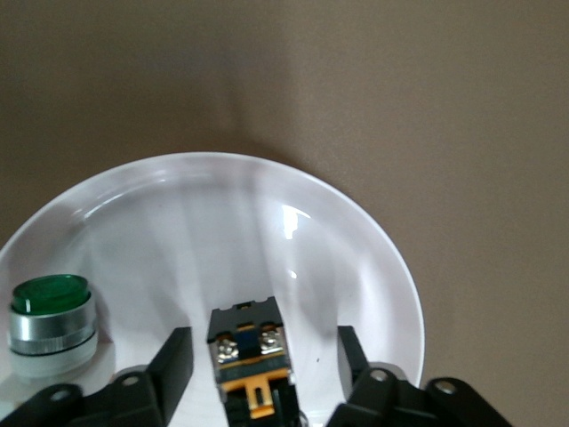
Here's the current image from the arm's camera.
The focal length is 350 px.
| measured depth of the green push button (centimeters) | 12.4 |
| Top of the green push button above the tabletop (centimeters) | 2.7 |
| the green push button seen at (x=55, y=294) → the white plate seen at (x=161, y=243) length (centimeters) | 4.1 |
